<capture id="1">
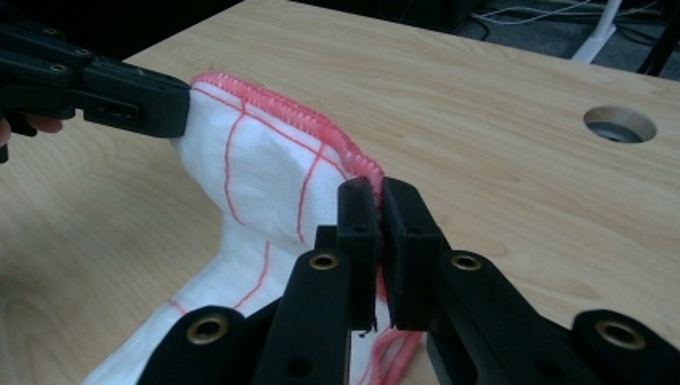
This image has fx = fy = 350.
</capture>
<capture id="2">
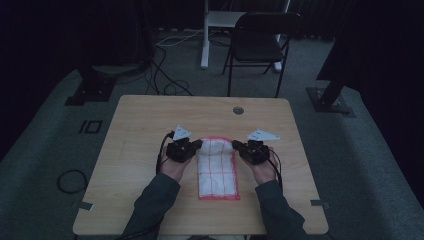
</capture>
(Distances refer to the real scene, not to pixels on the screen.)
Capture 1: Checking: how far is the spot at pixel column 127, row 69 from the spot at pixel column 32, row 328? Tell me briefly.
About 0.188 meters, straight-line.

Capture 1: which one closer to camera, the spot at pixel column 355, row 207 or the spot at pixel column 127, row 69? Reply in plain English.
The spot at pixel column 355, row 207, by the look of it.

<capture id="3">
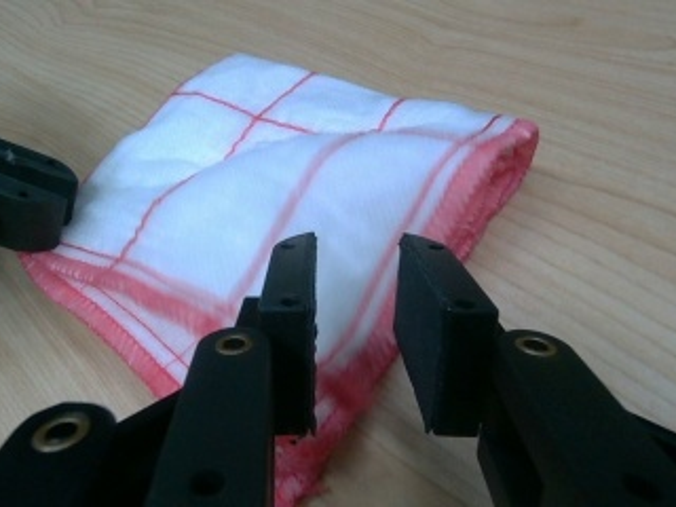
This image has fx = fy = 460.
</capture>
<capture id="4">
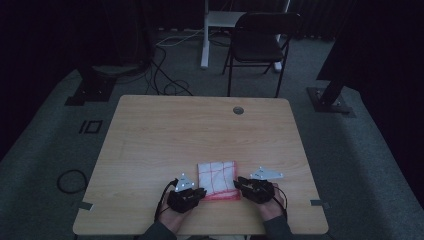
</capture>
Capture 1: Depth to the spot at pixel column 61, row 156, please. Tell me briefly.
Close to 0.345 meters.

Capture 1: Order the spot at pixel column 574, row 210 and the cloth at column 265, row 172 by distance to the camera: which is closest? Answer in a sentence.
The closer one is the cloth at column 265, row 172.

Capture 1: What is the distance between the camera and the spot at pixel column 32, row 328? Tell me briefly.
0.221 meters from the camera.

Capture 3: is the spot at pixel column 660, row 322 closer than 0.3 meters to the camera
Yes.

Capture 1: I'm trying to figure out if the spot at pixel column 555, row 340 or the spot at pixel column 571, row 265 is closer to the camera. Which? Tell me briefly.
The spot at pixel column 555, row 340, it seems.

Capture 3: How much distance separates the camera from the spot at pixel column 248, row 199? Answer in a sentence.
I'd estimate 0.144 meters.

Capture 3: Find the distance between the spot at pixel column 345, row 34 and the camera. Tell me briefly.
0.246 meters or so.

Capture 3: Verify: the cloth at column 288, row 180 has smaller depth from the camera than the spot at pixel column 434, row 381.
No.

